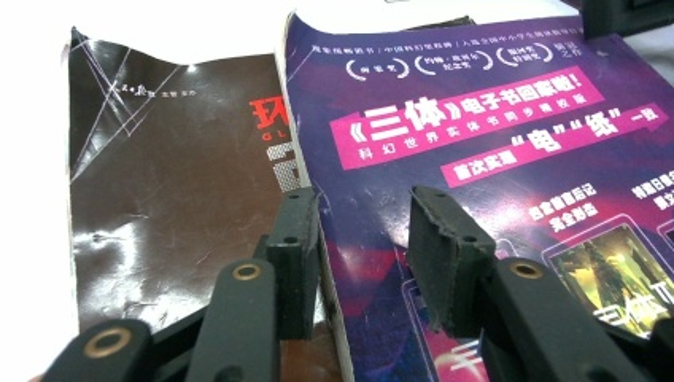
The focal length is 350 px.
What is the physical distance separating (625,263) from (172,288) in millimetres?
159

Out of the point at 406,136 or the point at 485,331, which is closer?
the point at 485,331

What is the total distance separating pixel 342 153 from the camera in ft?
0.466

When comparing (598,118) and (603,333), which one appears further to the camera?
(598,118)

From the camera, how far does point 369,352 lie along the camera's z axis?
104 mm

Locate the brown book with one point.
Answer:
[175, 198]

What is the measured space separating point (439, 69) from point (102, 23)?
175mm

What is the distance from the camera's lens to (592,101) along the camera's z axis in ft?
0.552

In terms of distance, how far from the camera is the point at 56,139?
0.135 metres

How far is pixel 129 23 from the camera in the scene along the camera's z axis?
0.179m

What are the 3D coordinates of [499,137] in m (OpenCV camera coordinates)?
(0.072, -0.024, 0.152)

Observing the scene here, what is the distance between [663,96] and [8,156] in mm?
294

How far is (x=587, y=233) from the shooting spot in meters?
0.131

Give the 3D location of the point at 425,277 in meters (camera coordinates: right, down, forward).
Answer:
(0.022, 0.022, 0.086)

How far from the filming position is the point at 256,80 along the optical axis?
0.525ft

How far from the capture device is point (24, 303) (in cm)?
10.1

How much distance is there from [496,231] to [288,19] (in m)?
0.146

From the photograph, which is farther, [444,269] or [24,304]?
[24,304]
